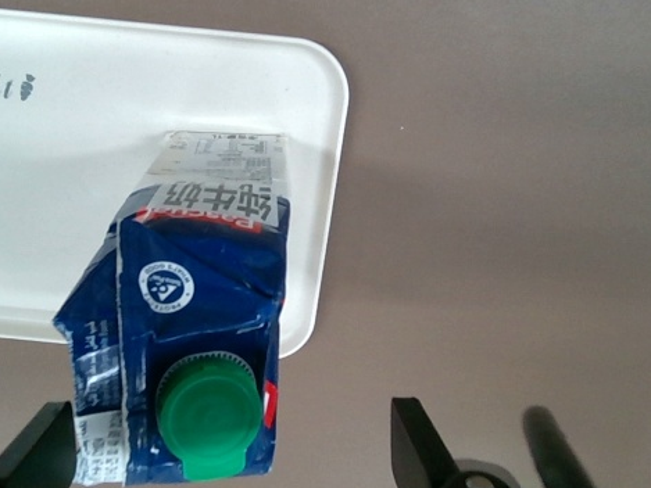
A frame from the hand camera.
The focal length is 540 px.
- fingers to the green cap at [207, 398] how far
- 0.6 inches away.
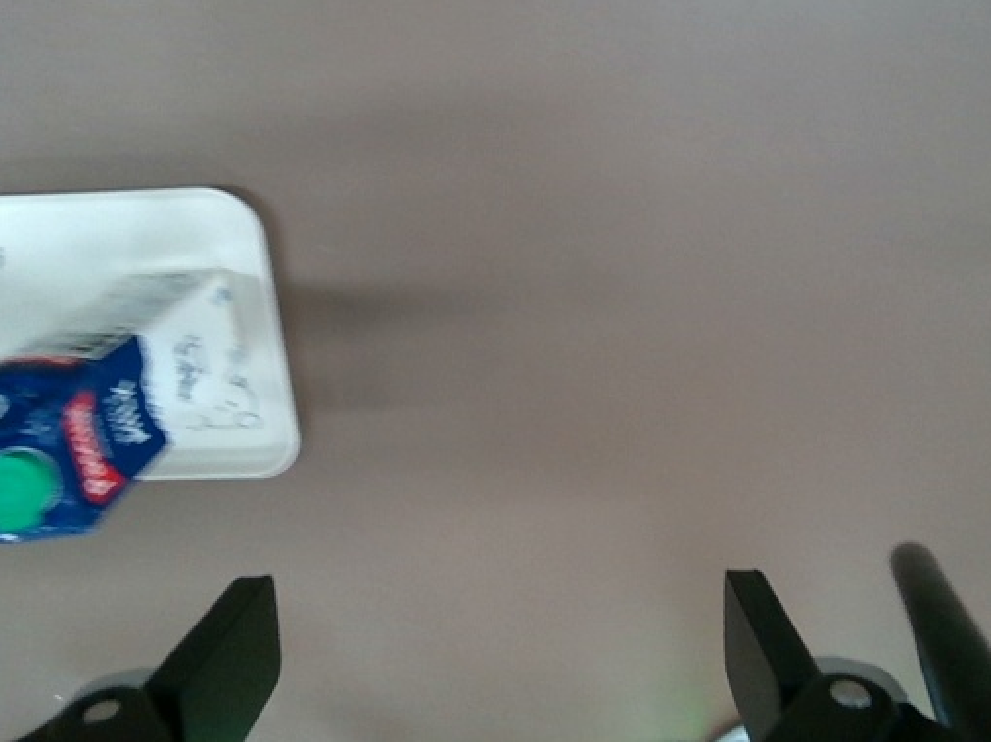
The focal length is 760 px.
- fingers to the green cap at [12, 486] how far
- 11.7 inches away.
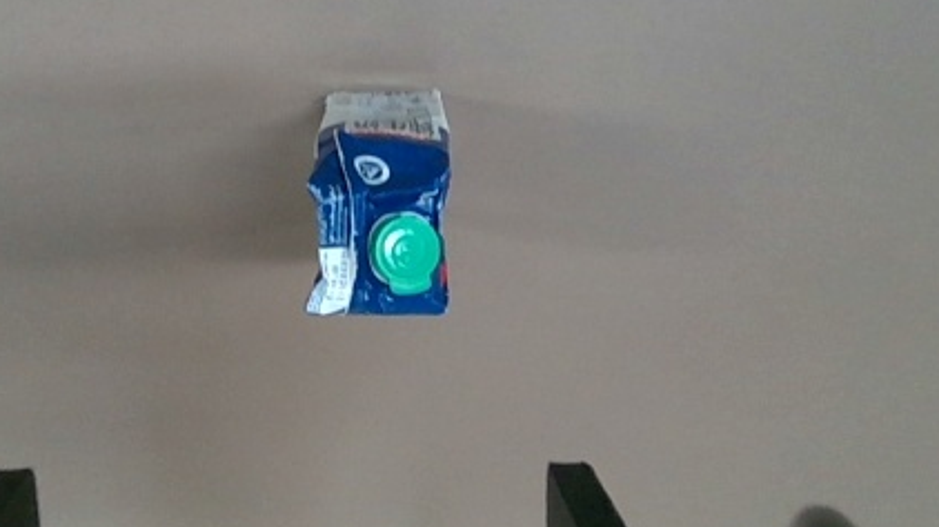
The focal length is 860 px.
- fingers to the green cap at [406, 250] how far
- 9.0 inches away.
